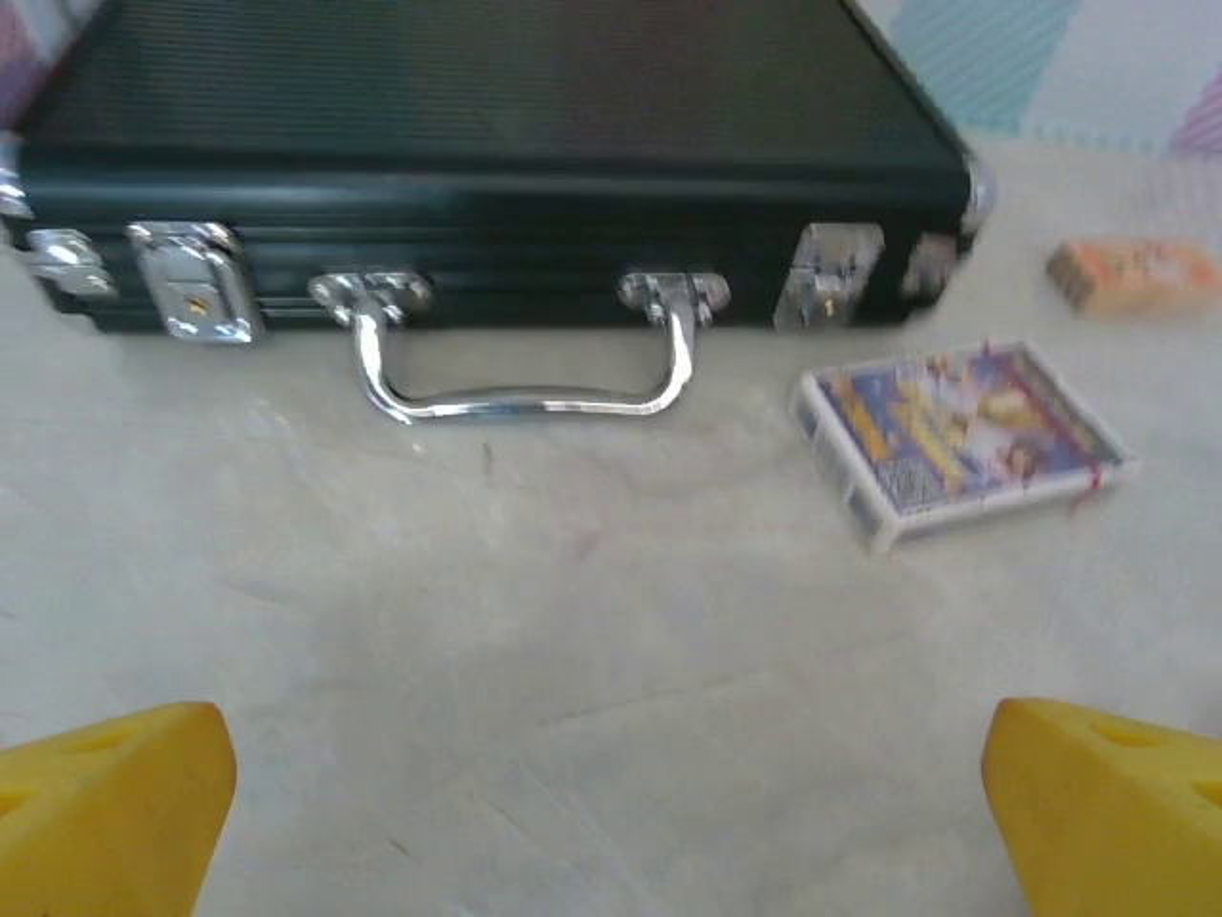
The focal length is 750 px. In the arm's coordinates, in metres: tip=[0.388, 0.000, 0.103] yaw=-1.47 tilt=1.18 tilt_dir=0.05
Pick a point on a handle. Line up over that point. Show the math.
Handle: pixel (526, 404)
Going straight down, the gripper lands at: (563, 896)
Error right in the image: about -0.015 m
Error up in the image: about 0.132 m
Image right, in the arm's axes = (cos(yaw), sin(yaw)) = (cos(-1.47), sin(-1.47)) = (0.101, -0.995)
Image up, in the arm's axes = (-sin(yaw), cos(yaw)) = (0.995, 0.101)
Move = error right * image right + error up * image up = -0.015 * (0.101, -0.995) + 0.132 * (0.995, 0.101) = (0.130, 0.028) m
Target = tip + move = (0.388, 0.000) + (0.130, 0.028) = (0.518, 0.028) m
Length of the move = sqrt(0.130^2 + 0.028^2) = 0.133 m
Lined up already (within 0.02 m)? 0.133 >= 0.02, so no
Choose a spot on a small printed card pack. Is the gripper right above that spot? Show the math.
Small printed card pack: pixel (959, 436)
Going straight down, the gripper lands at: (563, 896)
Error right in the image: about 0.116 m
Error up in the image: about 0.119 m
Image right, in the arm's axes = (cos(yaw), sin(yaw)) = (cos(-1.47), sin(-1.47)) = (0.101, -0.995)
Image up, in the arm's axes = (-sin(yaw), cos(yaw)) = (0.995, 0.101)
Move = error right * image right + error up * image up = 0.116 * (0.101, -0.995) + 0.119 * (0.995, 0.101) = (0.130, -0.103) m
Target = tip + move = (0.388, 0.000) + (0.130, -0.103) = (0.518, -0.103) m
Length of the move = sqrt(0.130^2 + (-0.103)^2) = 0.166 m
Lined up (within 0.02 m)? 0.166 >= 0.02, so no
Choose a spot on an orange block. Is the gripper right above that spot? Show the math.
Orange block: pixel (1131, 274)
Going straight down, the gripper lands at: (563, 896)
Error right in the image: about 0.221 m
Error up in the image: about 0.215 m
Image right, in the arm's axes = (cos(yaw), sin(yaw)) = (cos(-1.47), sin(-1.47)) = (0.101, -0.995)
Image up, in the arm's axes = (-sin(yaw), cos(yaw)) = (0.995, 0.101)
Move = error right * image right + error up * image up = 0.221 * (0.101, -0.995) + 0.215 * (0.995, 0.101) = (0.236, -0.198) m
Target = tip + move = (0.388, 0.000) + (0.236, -0.198) = (0.624, -0.198) m
Length of the move = sqrt(0.236^2 + (-0.198)^2) = 0.308 m
Lined up (within 0.02 m)? 0.308 >= 0.02, so no
